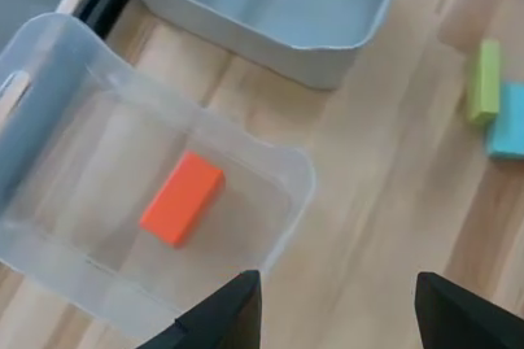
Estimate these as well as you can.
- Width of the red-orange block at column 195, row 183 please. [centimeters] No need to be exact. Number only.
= 3
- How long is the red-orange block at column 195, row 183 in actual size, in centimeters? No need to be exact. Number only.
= 6
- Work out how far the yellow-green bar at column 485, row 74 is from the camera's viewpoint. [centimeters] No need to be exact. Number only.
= 33
